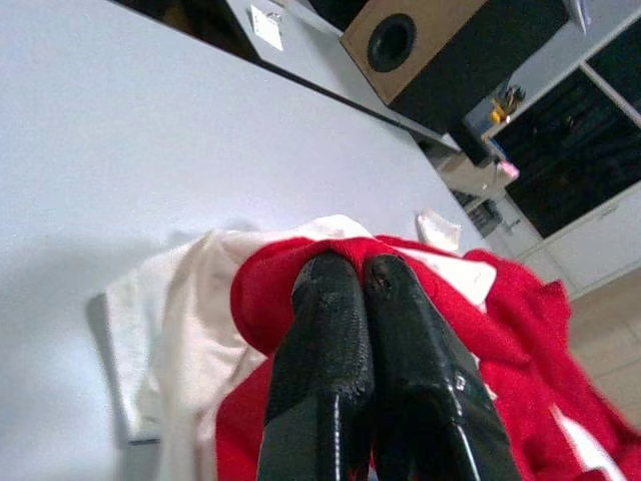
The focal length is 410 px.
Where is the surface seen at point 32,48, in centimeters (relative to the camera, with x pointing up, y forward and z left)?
(12.6, 26.4, 19.0)

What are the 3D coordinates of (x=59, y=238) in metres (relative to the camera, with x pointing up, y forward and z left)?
(0.002, 0.206, 0.135)

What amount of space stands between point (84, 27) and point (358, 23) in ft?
2.191

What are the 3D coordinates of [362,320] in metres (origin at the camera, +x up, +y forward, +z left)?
(-0.013, 0.067, -0.006)

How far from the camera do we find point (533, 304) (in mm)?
449

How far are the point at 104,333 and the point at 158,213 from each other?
87 mm

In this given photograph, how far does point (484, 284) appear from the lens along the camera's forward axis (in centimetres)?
33.8

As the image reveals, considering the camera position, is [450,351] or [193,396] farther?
[193,396]

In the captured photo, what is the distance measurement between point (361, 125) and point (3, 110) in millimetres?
463

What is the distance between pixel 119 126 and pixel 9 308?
0.148 meters

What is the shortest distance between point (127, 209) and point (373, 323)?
216 millimetres

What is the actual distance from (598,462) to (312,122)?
418 mm

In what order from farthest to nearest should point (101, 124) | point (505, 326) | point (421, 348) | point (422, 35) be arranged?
point (422, 35), point (505, 326), point (101, 124), point (421, 348)

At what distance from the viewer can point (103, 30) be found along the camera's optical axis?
32.1 cm

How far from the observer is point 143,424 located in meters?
0.182

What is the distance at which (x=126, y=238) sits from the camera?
0.231m

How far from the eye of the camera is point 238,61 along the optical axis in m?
0.454

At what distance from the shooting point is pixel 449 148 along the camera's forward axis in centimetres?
98.4

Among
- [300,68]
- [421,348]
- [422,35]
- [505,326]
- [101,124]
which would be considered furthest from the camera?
[422,35]

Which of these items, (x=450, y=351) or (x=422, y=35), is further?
(x=422, y=35)

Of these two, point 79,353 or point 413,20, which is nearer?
point 79,353

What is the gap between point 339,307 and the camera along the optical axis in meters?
0.067

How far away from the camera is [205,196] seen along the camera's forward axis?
294mm
